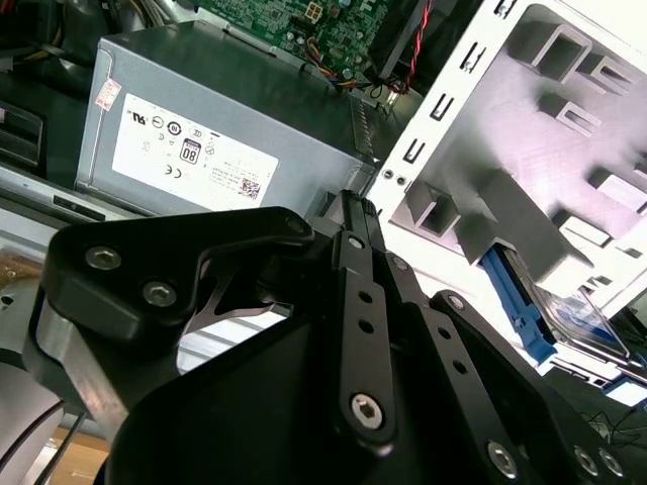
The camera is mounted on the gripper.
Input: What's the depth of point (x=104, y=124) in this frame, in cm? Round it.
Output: approx. 19 centimeters
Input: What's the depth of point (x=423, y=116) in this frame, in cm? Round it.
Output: approx. 17 centimeters
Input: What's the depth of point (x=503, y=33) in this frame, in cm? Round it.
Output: approx. 15 centimeters
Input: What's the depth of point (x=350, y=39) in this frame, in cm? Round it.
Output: approx. 29 centimeters
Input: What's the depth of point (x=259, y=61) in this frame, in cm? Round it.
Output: approx. 28 centimeters
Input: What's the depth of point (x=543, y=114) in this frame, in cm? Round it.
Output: approx. 33 centimeters
